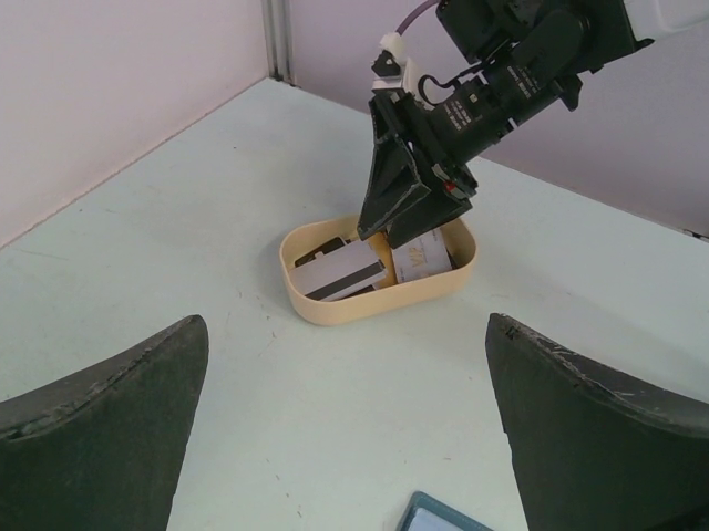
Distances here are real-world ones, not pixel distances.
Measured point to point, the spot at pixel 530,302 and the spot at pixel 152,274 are 38.3 cm apart.
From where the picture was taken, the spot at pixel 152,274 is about 48.3 cm away.
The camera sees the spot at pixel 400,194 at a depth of 40.5 cm.
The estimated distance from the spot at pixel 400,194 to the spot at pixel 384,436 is 20.0 cm.
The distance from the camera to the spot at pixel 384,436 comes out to 38.3 cm.
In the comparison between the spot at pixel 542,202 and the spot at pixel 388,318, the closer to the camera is the spot at pixel 388,318.
